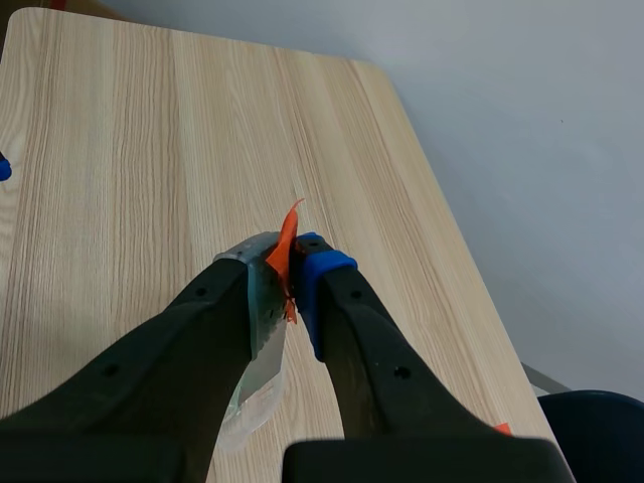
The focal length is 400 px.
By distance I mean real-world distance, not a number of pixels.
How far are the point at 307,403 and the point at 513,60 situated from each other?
654 mm

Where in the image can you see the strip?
[264, 333]

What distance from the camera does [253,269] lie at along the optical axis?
107 millimetres

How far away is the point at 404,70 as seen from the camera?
0.760 meters

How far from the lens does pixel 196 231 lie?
1.492ft

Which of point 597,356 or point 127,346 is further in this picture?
point 597,356

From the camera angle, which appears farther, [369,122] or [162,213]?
[369,122]

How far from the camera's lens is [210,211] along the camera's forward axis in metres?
0.475

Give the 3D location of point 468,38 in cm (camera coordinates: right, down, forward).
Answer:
(24.5, -35.0, 68.0)

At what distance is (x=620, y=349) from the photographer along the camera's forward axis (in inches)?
43.67

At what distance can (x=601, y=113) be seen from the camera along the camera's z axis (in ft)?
2.271

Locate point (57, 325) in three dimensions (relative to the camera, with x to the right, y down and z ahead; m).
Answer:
(-0.248, 0.079, 0.357)

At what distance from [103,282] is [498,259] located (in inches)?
36.46

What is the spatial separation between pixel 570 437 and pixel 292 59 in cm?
70.1

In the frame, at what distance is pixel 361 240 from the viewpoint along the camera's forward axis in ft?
1.748

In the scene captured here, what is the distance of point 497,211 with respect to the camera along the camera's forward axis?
0.923 meters

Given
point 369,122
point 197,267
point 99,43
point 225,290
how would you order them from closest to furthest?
point 225,290
point 197,267
point 99,43
point 369,122

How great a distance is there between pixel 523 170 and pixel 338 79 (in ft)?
1.429
